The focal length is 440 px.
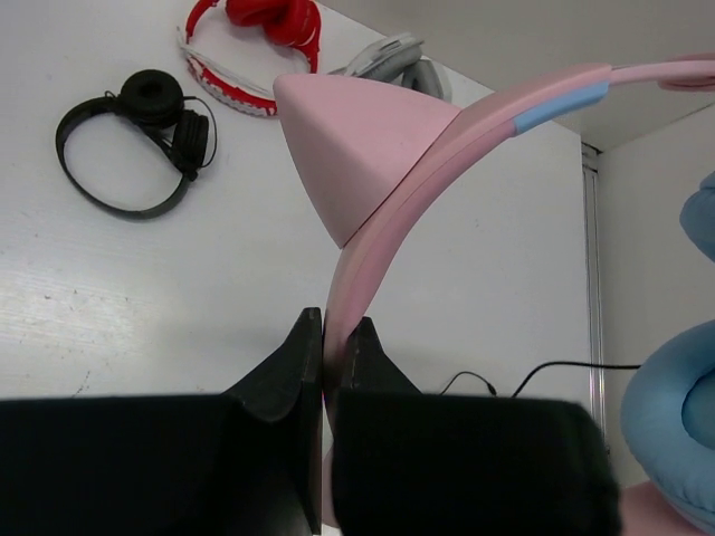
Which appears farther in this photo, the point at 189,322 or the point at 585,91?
the point at 189,322

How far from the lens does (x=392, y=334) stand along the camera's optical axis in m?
0.651

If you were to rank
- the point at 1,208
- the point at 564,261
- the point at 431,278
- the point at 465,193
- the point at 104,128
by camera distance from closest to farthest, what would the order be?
1. the point at 1,208
2. the point at 104,128
3. the point at 431,278
4. the point at 465,193
5. the point at 564,261

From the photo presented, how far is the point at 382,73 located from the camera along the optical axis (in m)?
0.644

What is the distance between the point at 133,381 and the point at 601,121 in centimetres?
98.2

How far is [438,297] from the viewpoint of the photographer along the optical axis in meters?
0.702

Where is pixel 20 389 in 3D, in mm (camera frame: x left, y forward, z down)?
(341, 439, 119)

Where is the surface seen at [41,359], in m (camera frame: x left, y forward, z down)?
(0.328, 0.452, 0.091)

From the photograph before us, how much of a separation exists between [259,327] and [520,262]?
1.626ft

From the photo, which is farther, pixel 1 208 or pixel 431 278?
pixel 431 278

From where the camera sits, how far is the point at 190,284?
1.750 feet

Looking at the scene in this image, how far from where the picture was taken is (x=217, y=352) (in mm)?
533

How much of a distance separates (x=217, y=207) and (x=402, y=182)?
499 mm

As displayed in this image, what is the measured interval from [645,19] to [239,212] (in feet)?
2.255

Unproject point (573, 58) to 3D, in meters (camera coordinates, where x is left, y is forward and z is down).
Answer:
(-0.379, 0.762, -0.375)

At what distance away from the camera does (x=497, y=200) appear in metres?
0.806

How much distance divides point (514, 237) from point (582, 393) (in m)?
0.321

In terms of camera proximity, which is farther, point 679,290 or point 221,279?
point 679,290

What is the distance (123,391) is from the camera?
480mm

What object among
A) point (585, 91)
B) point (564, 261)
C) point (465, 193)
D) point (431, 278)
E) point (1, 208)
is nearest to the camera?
point (585, 91)

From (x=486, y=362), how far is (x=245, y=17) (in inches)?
24.77

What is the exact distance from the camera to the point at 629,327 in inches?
34.50

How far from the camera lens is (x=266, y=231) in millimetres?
590
